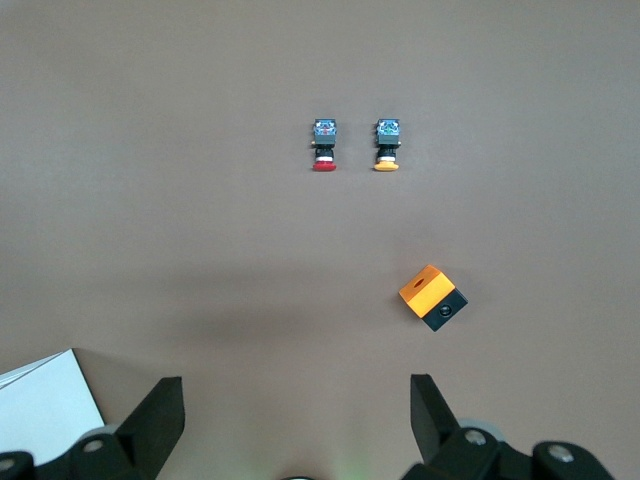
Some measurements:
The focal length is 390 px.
Say the depth of the spot at pixel 78,403.

25.7 inches

Say the depth of the spot at pixel 424,143.

25.1 inches

Say the depth of the spot at pixel 521,289.

26.1 inches

Say the depth of the spot at pixel 117,437.

4.4 inches

Say the depth of the spot at pixel 588,221.

25.5 inches

Say the depth of the spot at pixel 321,199.

25.6 inches

Give me the range from the camera to the spot at pixel 283,57.

24.6 inches

